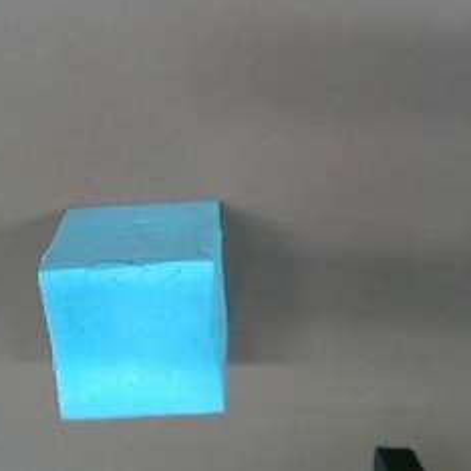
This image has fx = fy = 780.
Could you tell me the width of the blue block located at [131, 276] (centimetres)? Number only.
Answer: 6.1
